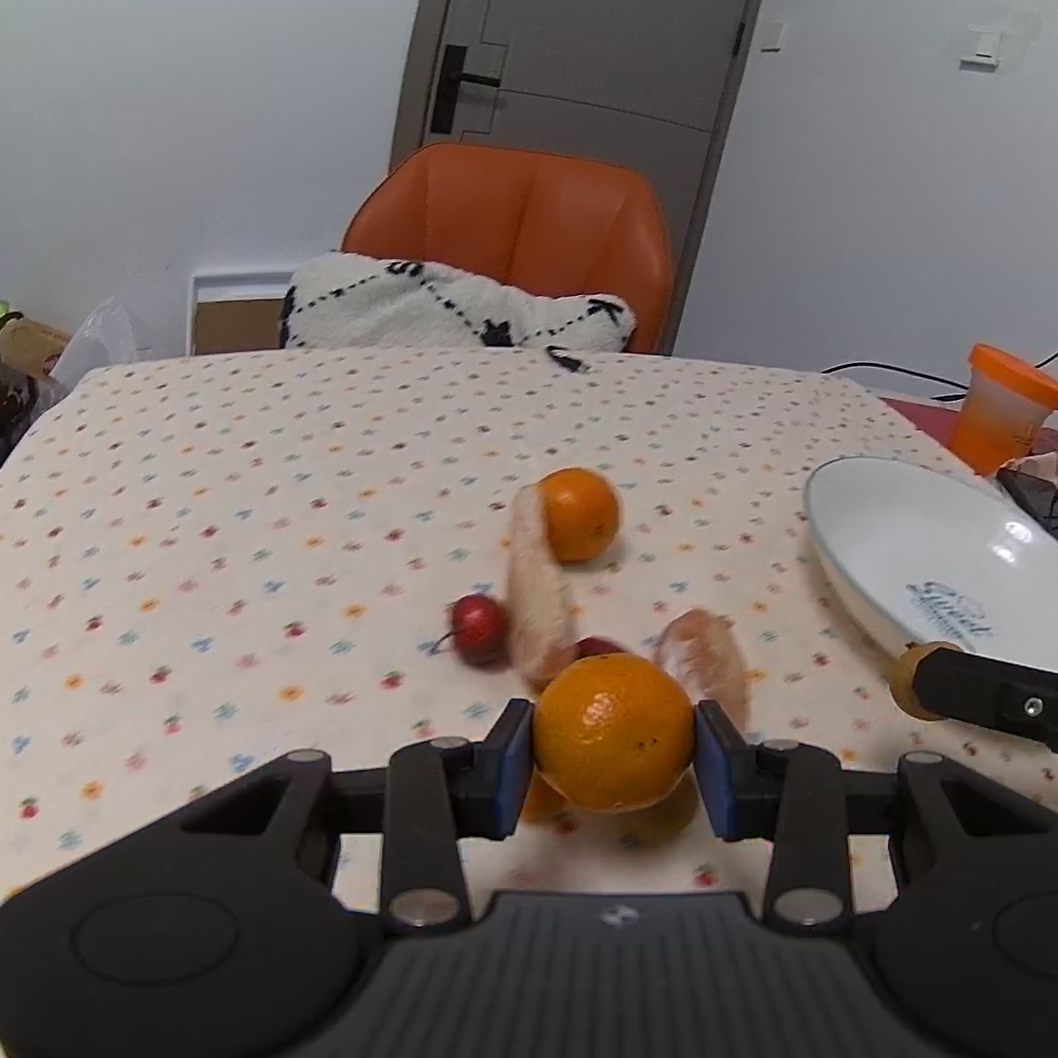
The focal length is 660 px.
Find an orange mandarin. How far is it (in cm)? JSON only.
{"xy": [613, 735], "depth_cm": 13.5}
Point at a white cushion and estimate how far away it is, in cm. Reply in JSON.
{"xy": [457, 303], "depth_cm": 79.5}
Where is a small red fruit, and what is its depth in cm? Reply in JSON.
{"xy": [479, 629], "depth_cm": 22.5}
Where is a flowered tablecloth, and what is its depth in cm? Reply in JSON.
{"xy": [228, 519], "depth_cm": 27.1}
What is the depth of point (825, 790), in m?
0.09
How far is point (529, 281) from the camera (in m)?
0.91
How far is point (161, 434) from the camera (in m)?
0.32
